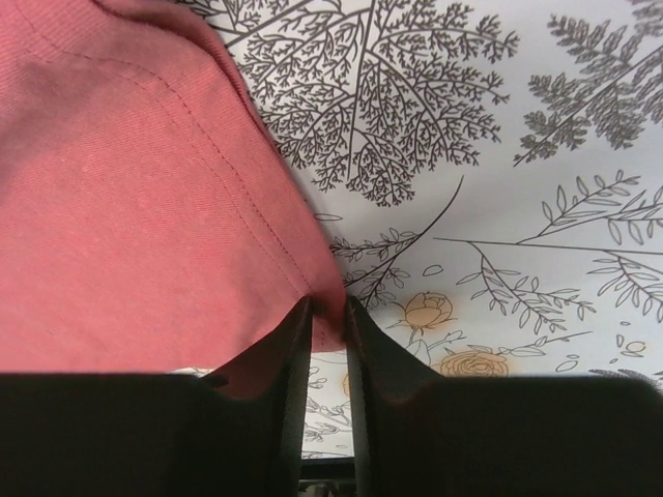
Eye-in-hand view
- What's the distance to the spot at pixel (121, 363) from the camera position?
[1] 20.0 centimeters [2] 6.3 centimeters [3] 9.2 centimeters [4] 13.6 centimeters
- 1
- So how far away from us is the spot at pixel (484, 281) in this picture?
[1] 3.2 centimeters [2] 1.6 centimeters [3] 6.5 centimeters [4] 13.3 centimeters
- 4
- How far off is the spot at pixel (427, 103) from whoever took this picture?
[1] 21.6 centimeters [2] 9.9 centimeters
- 2
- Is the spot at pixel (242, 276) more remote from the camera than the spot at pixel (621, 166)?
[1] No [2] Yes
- 2
